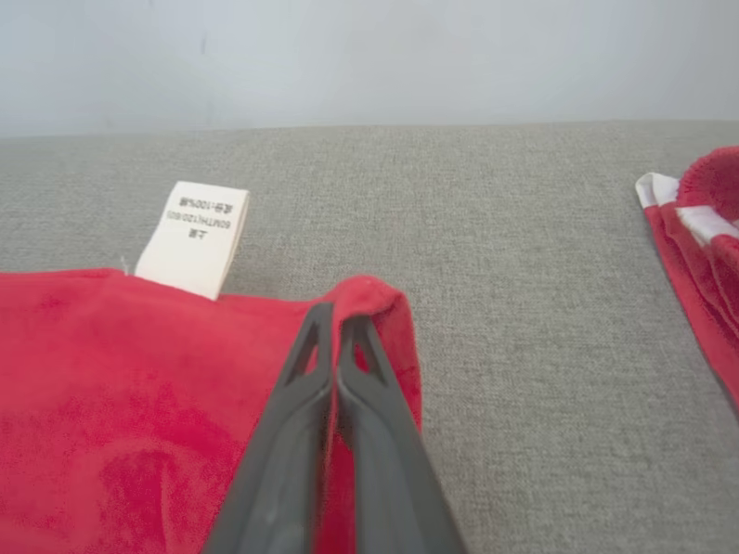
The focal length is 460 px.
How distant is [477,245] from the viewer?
0.185 m

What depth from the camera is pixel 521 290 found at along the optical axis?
0.547ft

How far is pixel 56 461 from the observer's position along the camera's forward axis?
4.73 inches

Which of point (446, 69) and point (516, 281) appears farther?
point (446, 69)

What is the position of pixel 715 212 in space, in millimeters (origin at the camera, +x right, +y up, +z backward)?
(119, 22, -160)

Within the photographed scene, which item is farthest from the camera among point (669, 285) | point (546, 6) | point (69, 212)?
point (546, 6)

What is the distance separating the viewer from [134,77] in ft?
1.333

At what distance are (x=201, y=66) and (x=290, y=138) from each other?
19.1 cm

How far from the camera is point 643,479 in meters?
0.119

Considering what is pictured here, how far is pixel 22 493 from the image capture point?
11.5cm

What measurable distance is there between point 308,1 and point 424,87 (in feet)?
0.375

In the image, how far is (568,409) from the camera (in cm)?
13.3

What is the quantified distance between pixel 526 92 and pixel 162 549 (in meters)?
0.412

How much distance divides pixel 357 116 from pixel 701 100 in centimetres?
29.1

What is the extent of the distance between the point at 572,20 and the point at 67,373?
405mm

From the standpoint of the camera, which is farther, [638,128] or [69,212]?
[638,128]

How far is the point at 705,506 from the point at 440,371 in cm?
7.6

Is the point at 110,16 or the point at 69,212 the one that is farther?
the point at 110,16

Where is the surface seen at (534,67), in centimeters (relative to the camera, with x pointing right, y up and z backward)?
(13.4, 17.1, -38.6)

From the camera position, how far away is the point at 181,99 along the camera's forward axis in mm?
418

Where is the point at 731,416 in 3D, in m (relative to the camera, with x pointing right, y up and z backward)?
(0.105, -0.040, -0.131)

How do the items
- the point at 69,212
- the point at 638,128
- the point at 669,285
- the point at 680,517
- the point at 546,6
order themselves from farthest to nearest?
1. the point at 546,6
2. the point at 638,128
3. the point at 69,212
4. the point at 669,285
5. the point at 680,517

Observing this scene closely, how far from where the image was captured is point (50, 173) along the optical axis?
0.820 feet
